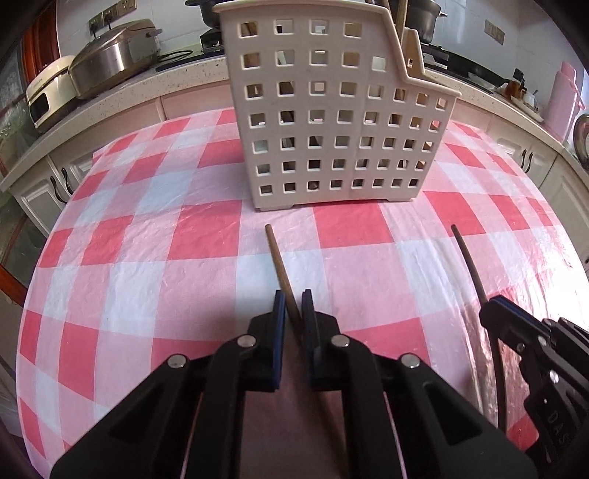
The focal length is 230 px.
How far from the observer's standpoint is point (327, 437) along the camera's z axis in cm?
8.3

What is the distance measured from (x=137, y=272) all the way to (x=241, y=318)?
0.093 m

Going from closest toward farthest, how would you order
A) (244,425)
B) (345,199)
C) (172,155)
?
(244,425) → (345,199) → (172,155)

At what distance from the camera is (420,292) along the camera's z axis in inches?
5.19

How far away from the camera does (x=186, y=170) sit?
217 millimetres

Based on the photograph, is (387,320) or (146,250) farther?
(146,250)

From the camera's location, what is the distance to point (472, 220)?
0.171m

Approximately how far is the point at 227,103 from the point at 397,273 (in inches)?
14.24

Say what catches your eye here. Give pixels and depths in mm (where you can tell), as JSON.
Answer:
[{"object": "dark chopstick", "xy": [465, 258], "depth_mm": 146}, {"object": "light brown chopstick", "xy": [278, 258], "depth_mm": 148}, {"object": "pink flask", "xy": [563, 96]}, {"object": "red-and-white checked tablecloth", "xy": [147, 258], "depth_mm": 151}, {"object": "white perforated utensil basket", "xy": [331, 110], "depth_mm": 112}, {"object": "kitchen counter", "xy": [176, 85], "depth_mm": 263}]

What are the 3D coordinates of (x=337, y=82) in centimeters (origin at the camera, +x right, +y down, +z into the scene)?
(2.4, -8.5, 9.8)

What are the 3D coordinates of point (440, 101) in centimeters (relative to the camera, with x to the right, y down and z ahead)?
(9.8, -9.3, 10.6)

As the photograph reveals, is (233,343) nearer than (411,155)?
Yes

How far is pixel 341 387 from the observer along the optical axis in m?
0.067

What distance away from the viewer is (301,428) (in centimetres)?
8.7

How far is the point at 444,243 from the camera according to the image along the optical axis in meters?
0.155

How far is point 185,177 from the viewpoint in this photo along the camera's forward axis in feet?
0.689

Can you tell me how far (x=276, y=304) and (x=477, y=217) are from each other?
0.692 feet

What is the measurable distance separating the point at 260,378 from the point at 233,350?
0.014 metres
